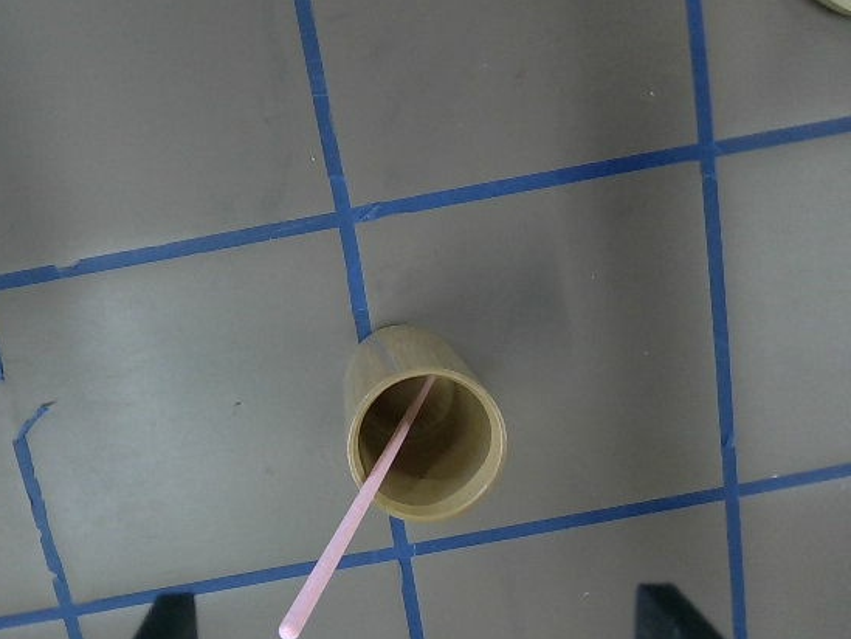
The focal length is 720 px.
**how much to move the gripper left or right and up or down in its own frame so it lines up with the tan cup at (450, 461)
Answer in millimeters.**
right: 41, down: 38

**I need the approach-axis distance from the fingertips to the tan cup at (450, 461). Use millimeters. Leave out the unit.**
255

